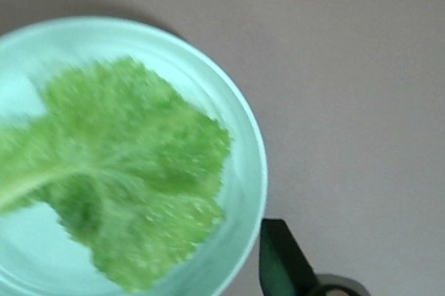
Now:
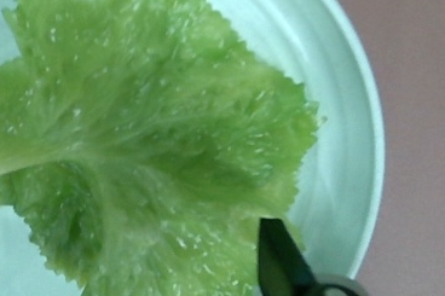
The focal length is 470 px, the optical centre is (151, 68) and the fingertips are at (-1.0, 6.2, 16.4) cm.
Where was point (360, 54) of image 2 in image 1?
[246, 102]
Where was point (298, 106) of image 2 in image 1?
[215, 133]
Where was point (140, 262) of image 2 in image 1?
[124, 230]
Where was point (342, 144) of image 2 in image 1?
[245, 154]
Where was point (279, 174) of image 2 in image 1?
[210, 174]
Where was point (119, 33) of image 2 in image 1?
[105, 97]
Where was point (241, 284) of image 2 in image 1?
[188, 242]
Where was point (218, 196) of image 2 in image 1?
[170, 189]
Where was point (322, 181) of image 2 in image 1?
[236, 177]
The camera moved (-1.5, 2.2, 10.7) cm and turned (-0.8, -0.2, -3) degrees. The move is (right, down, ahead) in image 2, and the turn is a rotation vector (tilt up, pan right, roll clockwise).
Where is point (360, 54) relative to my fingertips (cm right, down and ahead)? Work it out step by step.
Same point in image 1: (246, 102)
Lens distortion: small
With the camera's turn undone = (246, 102) rotated by (0.8, 0.2, 3) degrees = (246, 100)
Shift in x = 246 - 360 = -114 px
Pixels from centre = 246 - 151 = 95 px
Depth = (focal length * move right - pixels from centre * move ahead) / shift = (470 * (-1.5) - 95 * 10.7) / (-114) = (-705 - 1016.5) / (-114) = -1721.5 / (-114) = 15.1 cm
Right of the camera = (x - centre x) * depth / focal length = (360 - 151) * 15.1 / 470 = 6.7 cm
Down from the camera = (y - centre y) * depth / focal length = (54 - 68) * 15.1 / 470 = -0.4 cm
Offset = (right, down, depth) - fingertips = (6.7, -0.4, 15.1) - (-1.0, 6.2, 16.4) = (7.7, -6.6, -1.3) cm
Between the fingers? no
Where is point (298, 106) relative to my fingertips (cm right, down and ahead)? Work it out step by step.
Same point in image 1: (215, 133)
Lens distortion: small
With the camera's turn undone = (215, 133) rotated by (0.8, 0.2, 3) degrees = (213, 130)
Shift in x = 213 - 298 = -85 px
Pixels from centre = 213 - 151 = 62 px
Depth = (focal length * move right - pixels from centre * move ahead) / shift = (470 * (-1.5) - 62 * 10.7) / (-85) = (-705 - 663.4) / (-85) = -1368.4 / (-85) = 16.1 cm
Right of the camera = (x - centre x) * depth / focal length = (298 - 151) * 16.1 / 470 = 5.0 cm
Down from the camera = (y - centre y) * depth / focal length = (106 - 68) * 16.1 / 470 = 1.3 cm
Offset = (right, down, depth) - fingertips = (5.0, 1.3, 16.1) - (-1.0, 6.2, 16.4) = (6.0, -4.9, -0.3) cm
Between the fingers? no
